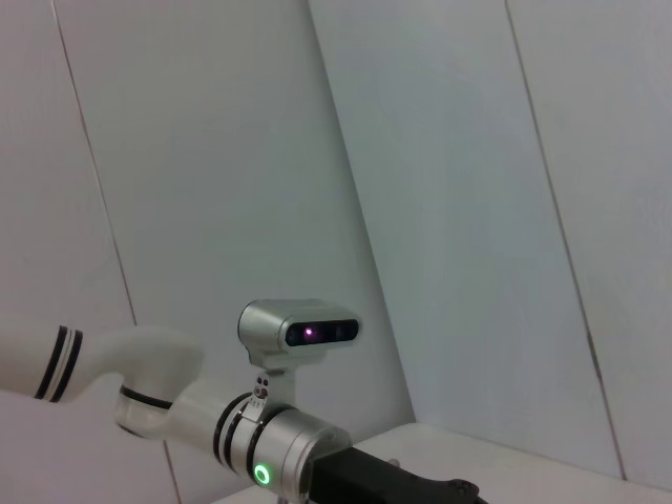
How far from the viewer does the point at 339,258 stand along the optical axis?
1017mm

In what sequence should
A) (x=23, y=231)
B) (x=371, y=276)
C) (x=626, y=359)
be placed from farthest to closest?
(x=371, y=276), (x=23, y=231), (x=626, y=359)

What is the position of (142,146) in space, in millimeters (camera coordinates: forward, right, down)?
(882, -277, -148)

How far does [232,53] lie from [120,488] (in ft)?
2.06

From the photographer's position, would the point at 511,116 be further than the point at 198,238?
No

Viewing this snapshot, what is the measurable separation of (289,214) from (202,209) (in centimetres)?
13.5

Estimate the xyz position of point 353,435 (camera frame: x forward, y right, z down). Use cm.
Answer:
(102.9, 1.7, 29.3)

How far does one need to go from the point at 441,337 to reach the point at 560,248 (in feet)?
0.96

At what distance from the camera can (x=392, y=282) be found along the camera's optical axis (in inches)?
38.89

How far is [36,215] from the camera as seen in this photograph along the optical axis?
824mm

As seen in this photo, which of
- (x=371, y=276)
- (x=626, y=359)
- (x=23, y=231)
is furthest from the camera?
(x=371, y=276)

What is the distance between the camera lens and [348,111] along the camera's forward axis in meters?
0.96

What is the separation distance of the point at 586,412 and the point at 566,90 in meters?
0.34

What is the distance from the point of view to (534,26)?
59.6 cm

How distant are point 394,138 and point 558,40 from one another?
0.31 meters

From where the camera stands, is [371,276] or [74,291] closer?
[74,291]

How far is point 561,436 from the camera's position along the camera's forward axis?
0.73 m

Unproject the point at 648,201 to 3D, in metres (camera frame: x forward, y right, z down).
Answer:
(0.536, 0.255, -0.044)

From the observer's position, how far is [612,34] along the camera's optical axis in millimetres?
525

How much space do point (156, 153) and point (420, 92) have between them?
0.38m

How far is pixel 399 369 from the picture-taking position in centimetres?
104.9

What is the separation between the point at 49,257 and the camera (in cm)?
83.0
